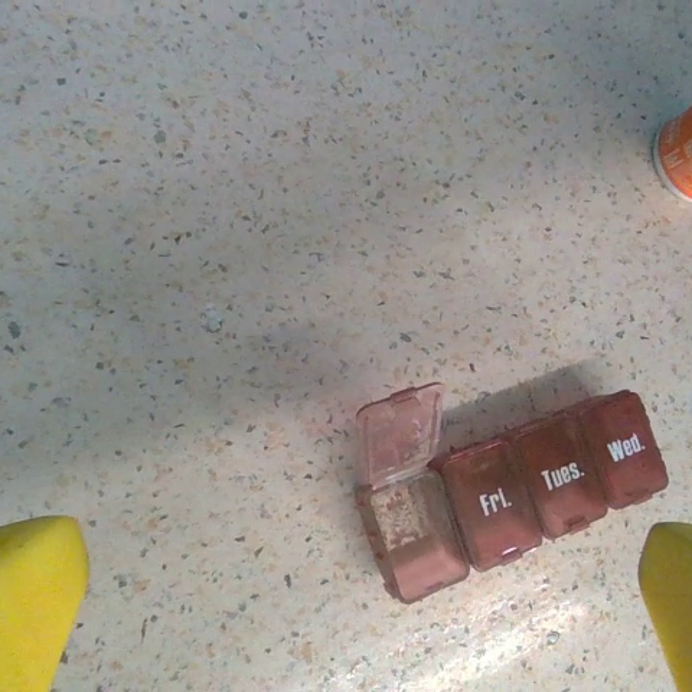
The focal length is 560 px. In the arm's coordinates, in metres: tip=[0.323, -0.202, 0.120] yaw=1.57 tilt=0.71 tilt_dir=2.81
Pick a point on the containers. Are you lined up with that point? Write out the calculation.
Containers: at (512, 495)
Spot straight below the gripper: (279, 499)
Error right in the image ≈ 0.077 m
Error up in the image ≈ 0.002 m
Image right, in the arm's axes = (cos(yaw), sin(yaw)) = (cos(1.57), sin(1.57)) = (0.001, 1.000)
Image up, in the arm's axes = (-sin(yaw), cos(yaw)) = (-1.000, 0.001)
Move = error right · image right + error up · image up = 0.077 · (0.001, 1.000) + 0.002 · (-1.000, 0.001) = (-0.002, 0.077) m
Goal = tip + move = (0.323, -0.202) + (-0.002, 0.077) = (0.321, -0.125) m
Length of the move = √((-0.002)² + 0.077²) = 0.077 m
Lined up (within 0.02 m)? 0.077 ≥ 0.02, so no
